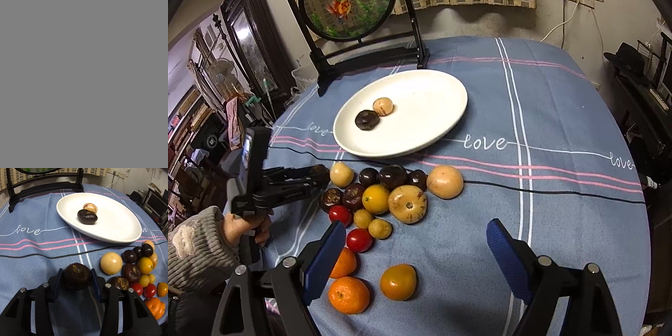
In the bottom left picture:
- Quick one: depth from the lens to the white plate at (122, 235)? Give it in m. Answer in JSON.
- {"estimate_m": 0.176}
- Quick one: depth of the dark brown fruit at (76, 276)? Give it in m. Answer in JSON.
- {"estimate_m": 0.100}
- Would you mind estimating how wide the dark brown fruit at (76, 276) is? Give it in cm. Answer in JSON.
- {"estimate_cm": 3.9}
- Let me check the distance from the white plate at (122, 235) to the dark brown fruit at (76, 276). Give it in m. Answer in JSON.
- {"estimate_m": 0.156}
